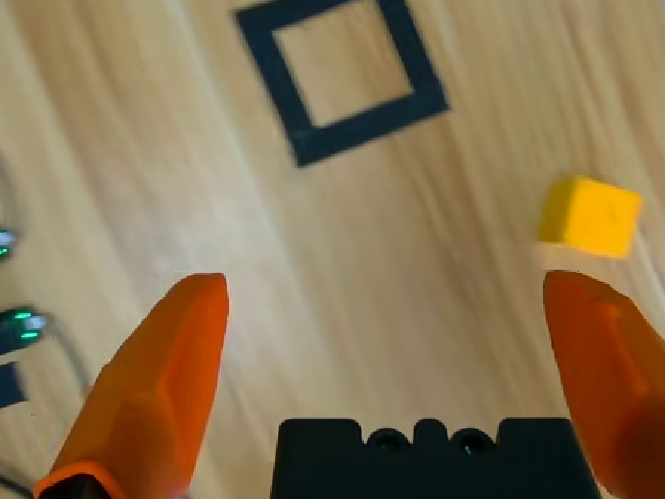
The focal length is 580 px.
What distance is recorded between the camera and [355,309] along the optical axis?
1.190 ft

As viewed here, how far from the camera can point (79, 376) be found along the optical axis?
0.359 m

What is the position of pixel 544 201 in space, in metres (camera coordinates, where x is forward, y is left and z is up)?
(0.363, -0.134, 0.031)

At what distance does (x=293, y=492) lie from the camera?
0.073 meters

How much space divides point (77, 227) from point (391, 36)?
22.2cm

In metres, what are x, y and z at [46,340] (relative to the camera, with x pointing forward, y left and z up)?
(0.358, 0.172, -0.055)

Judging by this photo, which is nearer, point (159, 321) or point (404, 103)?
point (159, 321)

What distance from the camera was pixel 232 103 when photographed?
35.5 cm

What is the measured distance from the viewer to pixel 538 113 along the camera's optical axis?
1.184 feet

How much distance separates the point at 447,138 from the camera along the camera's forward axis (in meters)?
0.360

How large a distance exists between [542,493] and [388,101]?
0.312 metres

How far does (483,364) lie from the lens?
0.366 metres

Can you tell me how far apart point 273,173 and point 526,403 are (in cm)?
21.7

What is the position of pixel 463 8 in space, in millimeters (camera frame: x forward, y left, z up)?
(357, -81, 149)

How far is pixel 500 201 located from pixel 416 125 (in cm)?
7.1

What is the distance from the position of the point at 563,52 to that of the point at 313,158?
171 mm

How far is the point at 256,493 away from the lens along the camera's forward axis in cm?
36.5

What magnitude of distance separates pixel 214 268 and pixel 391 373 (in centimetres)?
12.8

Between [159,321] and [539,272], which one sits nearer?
[159,321]

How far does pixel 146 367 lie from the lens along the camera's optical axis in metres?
0.105

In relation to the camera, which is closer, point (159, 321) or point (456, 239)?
point (159, 321)
